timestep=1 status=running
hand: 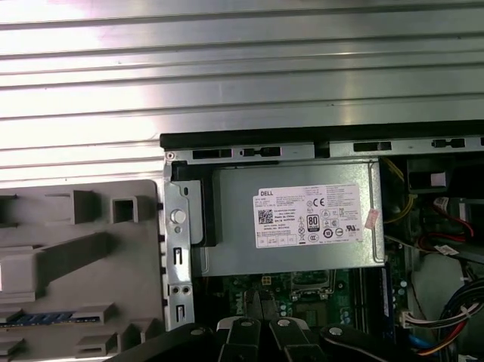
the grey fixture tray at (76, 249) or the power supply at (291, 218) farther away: the grey fixture tray
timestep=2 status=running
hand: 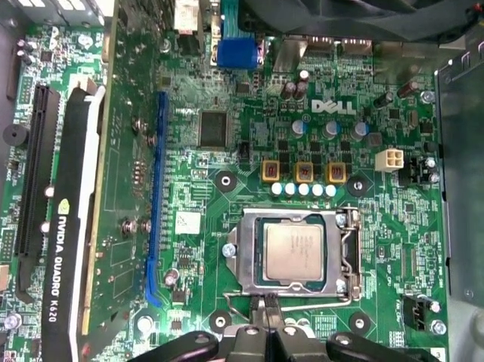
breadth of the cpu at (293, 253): 3 cm
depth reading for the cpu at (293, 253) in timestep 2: 16 cm
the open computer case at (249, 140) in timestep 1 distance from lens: 21 cm
